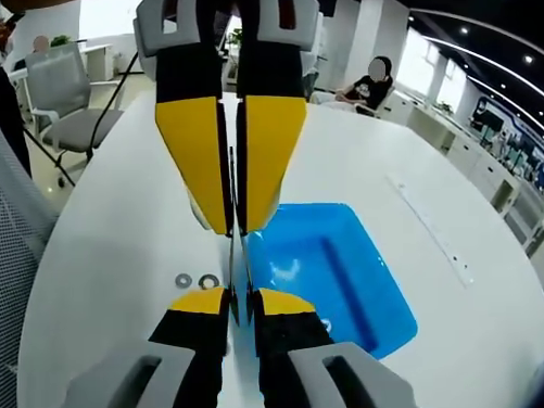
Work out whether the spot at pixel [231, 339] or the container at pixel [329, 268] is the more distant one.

the container at pixel [329, 268]

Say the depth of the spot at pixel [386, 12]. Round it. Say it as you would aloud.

two hundred sixty-five centimetres

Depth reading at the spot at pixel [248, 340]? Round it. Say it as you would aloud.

seventeen centimetres

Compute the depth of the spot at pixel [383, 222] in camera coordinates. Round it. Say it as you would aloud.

thirty-four centimetres

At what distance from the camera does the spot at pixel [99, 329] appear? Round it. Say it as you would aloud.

thirteen centimetres

